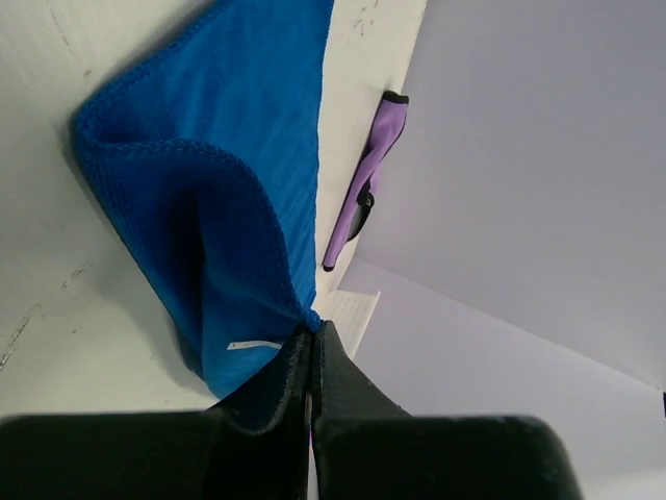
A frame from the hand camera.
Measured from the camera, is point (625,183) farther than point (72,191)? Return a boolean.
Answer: true
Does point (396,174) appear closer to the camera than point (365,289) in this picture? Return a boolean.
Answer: true
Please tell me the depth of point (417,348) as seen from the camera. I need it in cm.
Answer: 108.0
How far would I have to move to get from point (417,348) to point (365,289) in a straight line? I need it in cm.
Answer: 21.5
